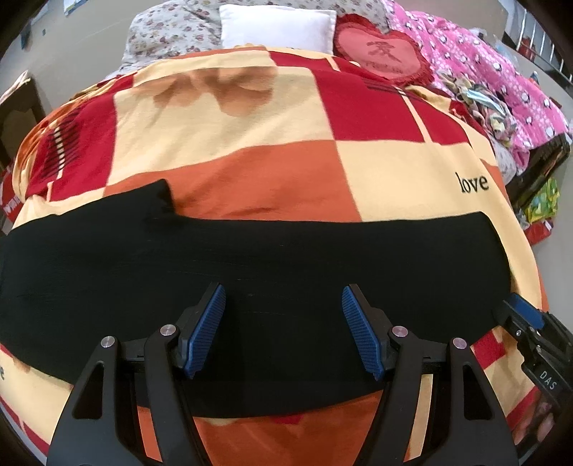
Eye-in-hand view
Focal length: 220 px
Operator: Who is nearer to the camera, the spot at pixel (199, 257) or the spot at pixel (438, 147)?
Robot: The spot at pixel (199, 257)
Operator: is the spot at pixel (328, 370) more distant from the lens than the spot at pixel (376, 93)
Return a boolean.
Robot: False
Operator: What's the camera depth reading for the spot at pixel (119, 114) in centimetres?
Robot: Approx. 18.9 cm
